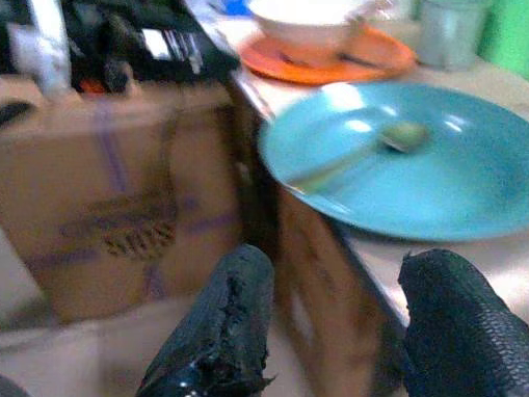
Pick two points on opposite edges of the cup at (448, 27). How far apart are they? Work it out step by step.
Physical size ≈ 7.2 cm
Edge pixels: (422, 26), (481, 30)
Apparent size = √((481 − 422)² + (30 − 26)²) = 59 px
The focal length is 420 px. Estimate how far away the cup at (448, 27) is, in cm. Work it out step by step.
Distance from the camera = focal length × physical size / apparent size = 420 × 7.2 / 59 = 51.3 cm
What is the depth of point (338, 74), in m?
0.491
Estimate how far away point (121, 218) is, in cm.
87.8
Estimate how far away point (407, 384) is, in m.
0.093
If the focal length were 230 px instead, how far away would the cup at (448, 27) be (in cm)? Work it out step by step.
Distance from the camera = focal length × physical size / apparent size = 230 × 7.2 / 59 = 28.1 cm
